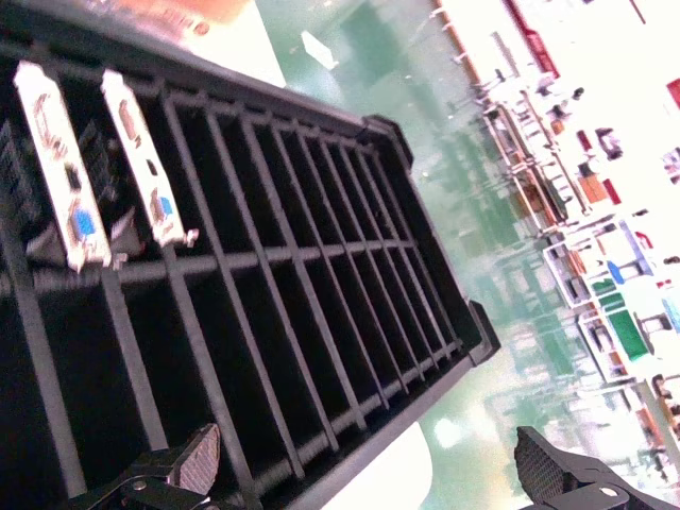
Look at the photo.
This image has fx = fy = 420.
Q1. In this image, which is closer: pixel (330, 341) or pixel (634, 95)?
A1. Pixel (330, 341).

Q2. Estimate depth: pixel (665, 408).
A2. 4349 millimeters.

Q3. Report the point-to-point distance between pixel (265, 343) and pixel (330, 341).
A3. 55 millimeters.

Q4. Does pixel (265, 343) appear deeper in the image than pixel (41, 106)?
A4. Yes.

